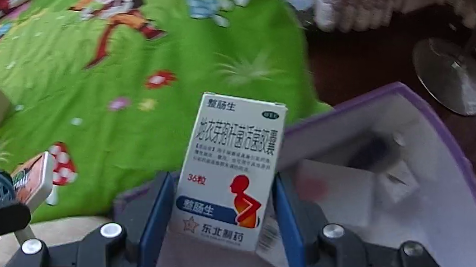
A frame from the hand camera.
depth to the purple-rimmed box at 455,152 (inches) = 8
the purple-rimmed box at 455,152 → the white medicine box at 235,172 length (inches) = 9
the white medicine box at 235,172 camera distance (inches) = 5
